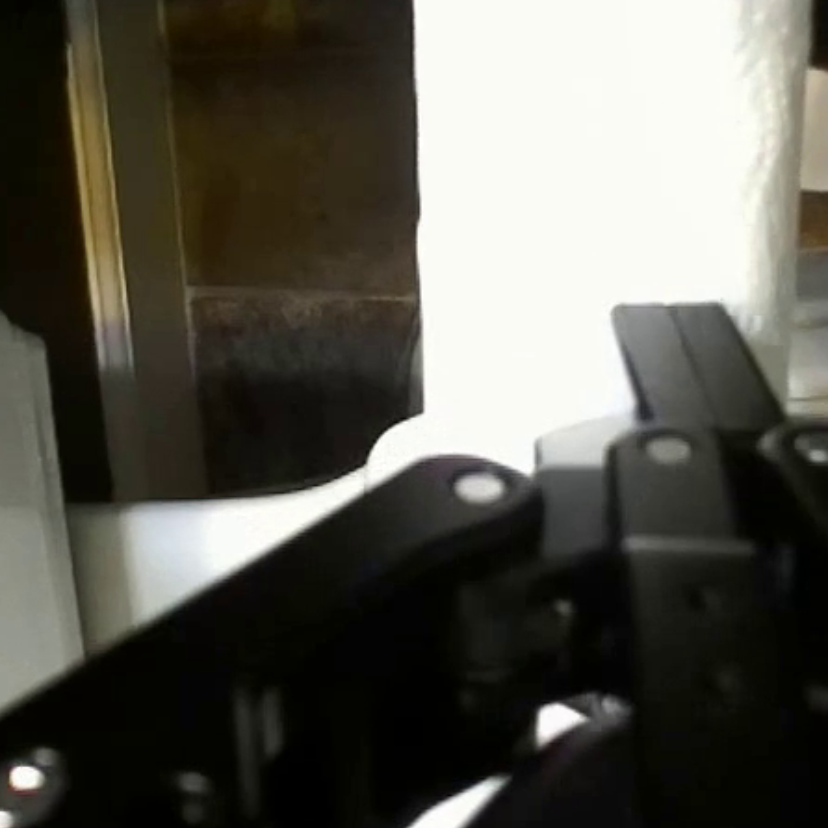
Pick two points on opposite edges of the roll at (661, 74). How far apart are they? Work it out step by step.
Actual span ~ 5.1 cm
Edge pixels: (414, 74), (804, 74)
Span in pixels = 804 - 414 = 390 px
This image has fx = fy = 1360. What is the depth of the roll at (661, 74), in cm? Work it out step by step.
Distance from the camera = focal length * actual span / span in pixels = 1360 * 5.1 / 390 = 17.8 cm
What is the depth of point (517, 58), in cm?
17.3
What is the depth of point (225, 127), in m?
0.89
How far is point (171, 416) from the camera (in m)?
0.91
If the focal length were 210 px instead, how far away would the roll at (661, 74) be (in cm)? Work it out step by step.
Distance from the camera = focal length * actual span / span in pixels = 210 * 5.1 / 390 = 2.7 cm
